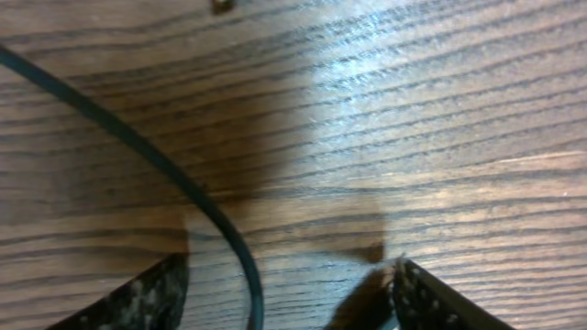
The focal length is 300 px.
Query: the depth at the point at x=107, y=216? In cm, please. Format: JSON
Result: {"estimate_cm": 9}
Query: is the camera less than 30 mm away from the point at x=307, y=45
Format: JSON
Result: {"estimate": false}
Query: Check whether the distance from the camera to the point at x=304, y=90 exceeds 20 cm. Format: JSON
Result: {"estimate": false}
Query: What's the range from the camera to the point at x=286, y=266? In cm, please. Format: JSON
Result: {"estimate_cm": 10}
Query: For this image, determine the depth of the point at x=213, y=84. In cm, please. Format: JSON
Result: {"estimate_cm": 9}
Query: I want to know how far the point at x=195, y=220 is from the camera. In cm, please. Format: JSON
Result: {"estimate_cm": 9}
